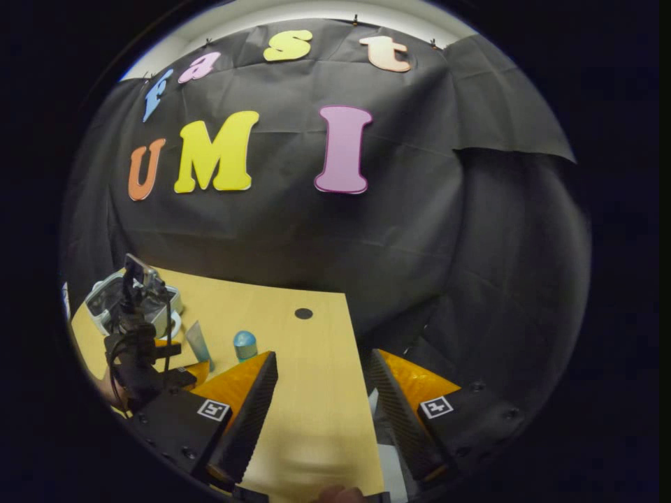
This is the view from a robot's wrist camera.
Input: How far from the camera would you say the tube at [200, 344] is, in cm? Answer in a sentence.
Output: The range from the camera to the tube at [200, 344] is 37.5 centimeters.
Input: point [235, 311] vs the bottle at [244, 345], which is further away
Answer in a sentence.
Output: Between point [235, 311] and the bottle at [244, 345], the more distant from the lens is point [235, 311].
Input: In three-dimensional space, how far apart are the bottle at [244, 345] and the tube at [200, 344], in cm? Answer in a sentence.
Output: In the real scene, the bottle at [244, 345] and the tube at [200, 344] are separated by 13.2 centimeters, point to point.
Input: Find the depth of point [297, 418]. (Unit: cm) Answer in a sentence.
Output: The distance between the lens and point [297, 418] is 32.4 centimeters.
Input: Checking: how far is point [437, 431] from my camera right now, in cm? Answer in a sentence.
Output: From the viewpoint of this photo, point [437, 431] is 4.9 centimeters away.
